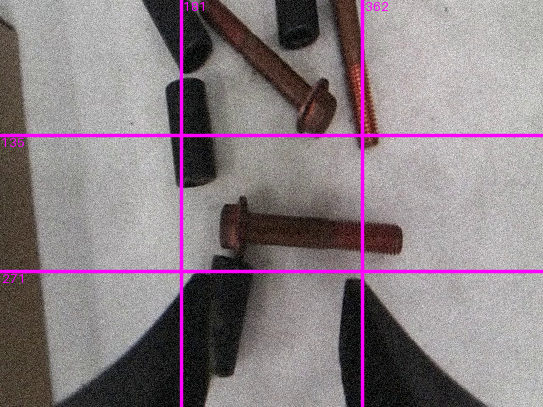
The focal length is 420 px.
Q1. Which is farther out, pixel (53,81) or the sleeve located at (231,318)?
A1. Pixel (53,81).

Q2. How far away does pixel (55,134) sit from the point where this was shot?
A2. Around 190 mm.

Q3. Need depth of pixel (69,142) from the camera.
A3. Around 189 mm.

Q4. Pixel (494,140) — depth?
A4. Around 161 mm.

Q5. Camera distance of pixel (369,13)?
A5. Around 171 mm.

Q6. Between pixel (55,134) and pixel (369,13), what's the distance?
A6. Around 146 mm.

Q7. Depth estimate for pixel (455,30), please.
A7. Around 166 mm.

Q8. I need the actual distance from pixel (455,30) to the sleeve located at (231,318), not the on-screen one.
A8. Around 141 mm.

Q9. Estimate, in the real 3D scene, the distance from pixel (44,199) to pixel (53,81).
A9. Around 54 mm.

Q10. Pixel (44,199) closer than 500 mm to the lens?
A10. Yep.

